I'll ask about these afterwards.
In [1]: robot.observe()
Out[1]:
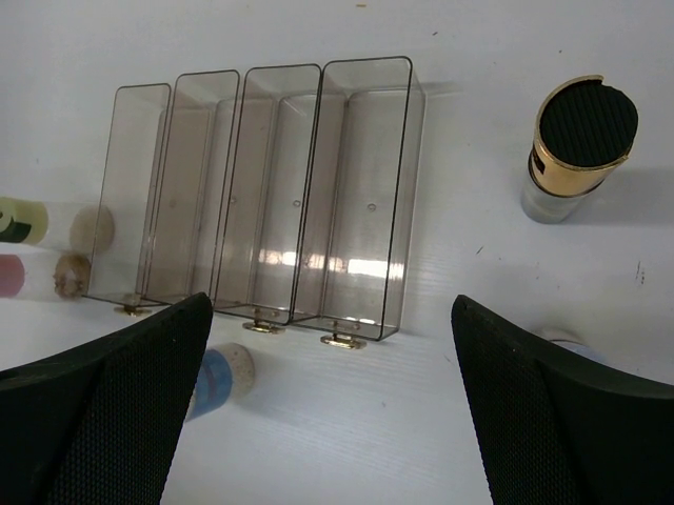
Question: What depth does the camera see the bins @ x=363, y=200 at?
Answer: about 39.2 cm

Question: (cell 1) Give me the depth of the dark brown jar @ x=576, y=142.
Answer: about 17.9 cm

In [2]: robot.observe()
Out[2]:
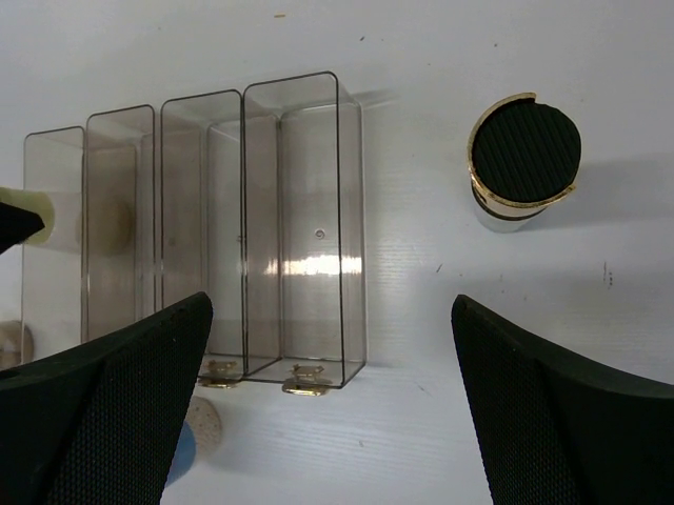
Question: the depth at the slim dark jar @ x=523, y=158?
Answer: about 15.2 cm

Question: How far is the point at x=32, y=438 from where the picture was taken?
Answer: about 6.5 cm

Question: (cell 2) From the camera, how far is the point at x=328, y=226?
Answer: about 35.7 cm

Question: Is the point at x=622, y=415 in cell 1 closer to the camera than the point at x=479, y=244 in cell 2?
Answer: yes

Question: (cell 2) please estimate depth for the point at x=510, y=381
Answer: about 9.5 cm

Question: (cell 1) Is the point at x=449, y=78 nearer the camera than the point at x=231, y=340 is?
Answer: yes

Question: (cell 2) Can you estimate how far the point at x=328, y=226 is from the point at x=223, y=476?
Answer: about 25.5 cm

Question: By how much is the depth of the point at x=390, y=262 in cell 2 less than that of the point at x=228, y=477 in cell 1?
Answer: 8.1 cm

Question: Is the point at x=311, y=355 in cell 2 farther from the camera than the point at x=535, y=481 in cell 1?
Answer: yes

